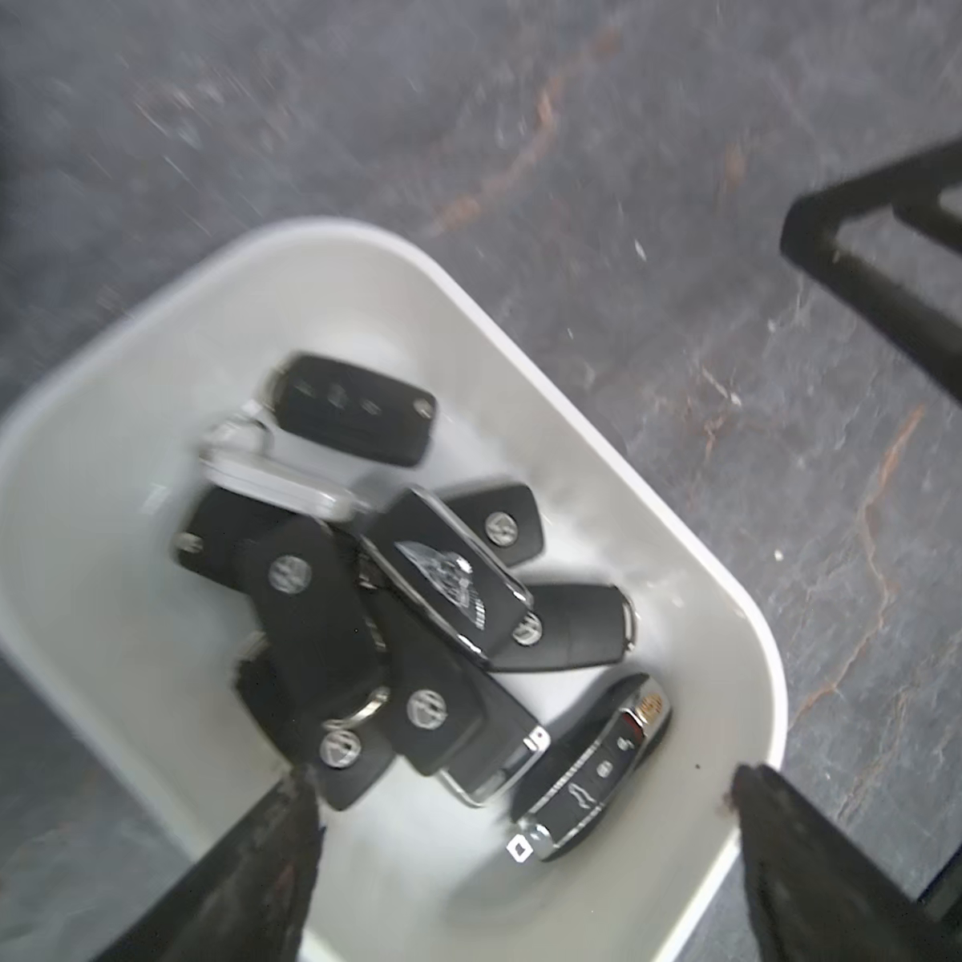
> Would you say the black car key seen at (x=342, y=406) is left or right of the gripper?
left
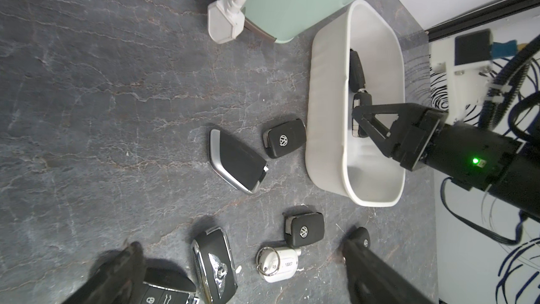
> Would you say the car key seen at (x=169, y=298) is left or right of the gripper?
left
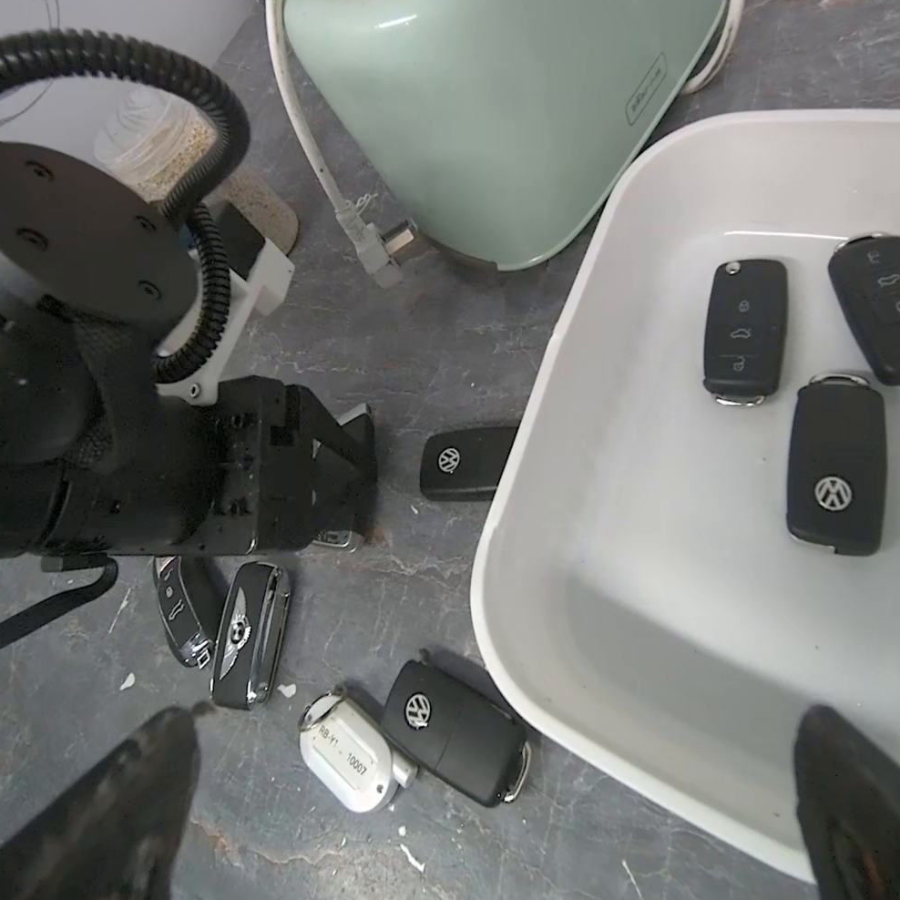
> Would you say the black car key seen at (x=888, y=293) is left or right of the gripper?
right
